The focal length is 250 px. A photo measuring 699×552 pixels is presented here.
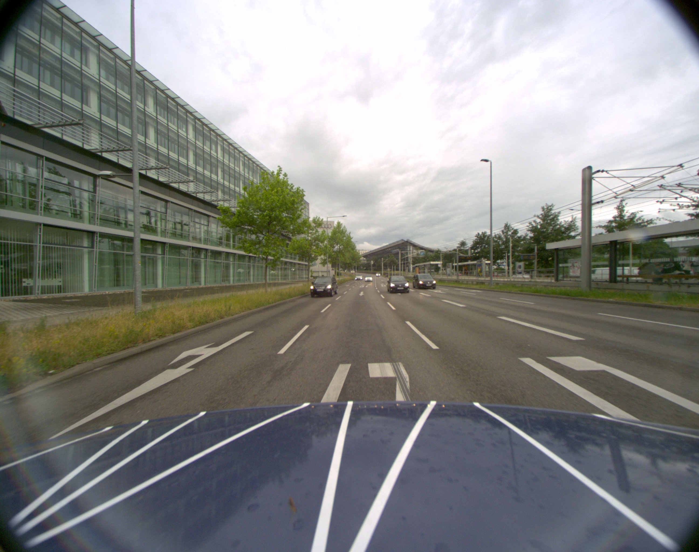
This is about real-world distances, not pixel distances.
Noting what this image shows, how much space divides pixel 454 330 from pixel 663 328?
5343 mm

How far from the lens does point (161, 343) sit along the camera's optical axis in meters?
6.34

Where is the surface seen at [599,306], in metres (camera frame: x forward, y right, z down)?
(10.73, 10.88, 1.19)

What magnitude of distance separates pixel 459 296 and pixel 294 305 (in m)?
11.2

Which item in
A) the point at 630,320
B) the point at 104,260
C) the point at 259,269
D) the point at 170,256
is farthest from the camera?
the point at 259,269

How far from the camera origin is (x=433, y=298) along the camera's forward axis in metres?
16.1

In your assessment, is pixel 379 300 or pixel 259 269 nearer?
pixel 379 300

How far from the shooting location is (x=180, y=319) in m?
8.84

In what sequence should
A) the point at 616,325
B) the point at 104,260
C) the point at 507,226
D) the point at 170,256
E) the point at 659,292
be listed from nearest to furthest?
the point at 616,325, the point at 659,292, the point at 104,260, the point at 170,256, the point at 507,226

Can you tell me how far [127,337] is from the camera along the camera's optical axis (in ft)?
20.1

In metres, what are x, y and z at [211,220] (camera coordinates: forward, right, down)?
(26.06, -14.81, -6.18)

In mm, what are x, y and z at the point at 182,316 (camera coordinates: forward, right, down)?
(9562, -6570, 1459)

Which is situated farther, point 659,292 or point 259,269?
point 259,269

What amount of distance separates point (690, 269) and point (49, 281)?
42.1 m

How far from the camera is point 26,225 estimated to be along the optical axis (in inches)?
530

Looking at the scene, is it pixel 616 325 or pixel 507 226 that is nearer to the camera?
pixel 616 325

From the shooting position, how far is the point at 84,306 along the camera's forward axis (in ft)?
40.6

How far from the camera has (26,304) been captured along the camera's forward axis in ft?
38.9

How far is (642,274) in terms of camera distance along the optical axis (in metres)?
12.0

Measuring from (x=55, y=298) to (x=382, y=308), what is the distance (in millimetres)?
17869

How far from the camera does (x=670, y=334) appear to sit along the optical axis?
5.97 meters

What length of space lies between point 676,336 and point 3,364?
13.7 meters

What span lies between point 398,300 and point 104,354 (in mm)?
13517
